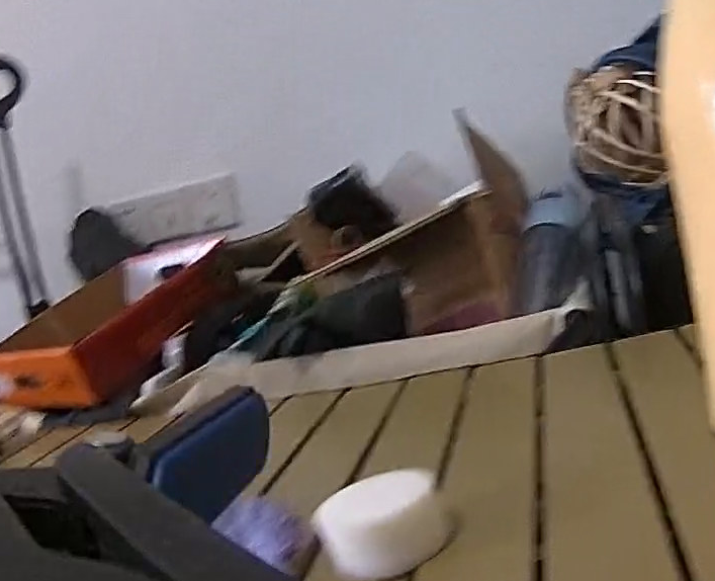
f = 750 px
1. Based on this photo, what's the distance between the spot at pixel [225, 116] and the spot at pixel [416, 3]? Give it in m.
0.380
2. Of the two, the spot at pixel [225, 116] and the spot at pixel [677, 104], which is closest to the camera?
spot at pixel [677, 104]
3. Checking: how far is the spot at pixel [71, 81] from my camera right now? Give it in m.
1.328
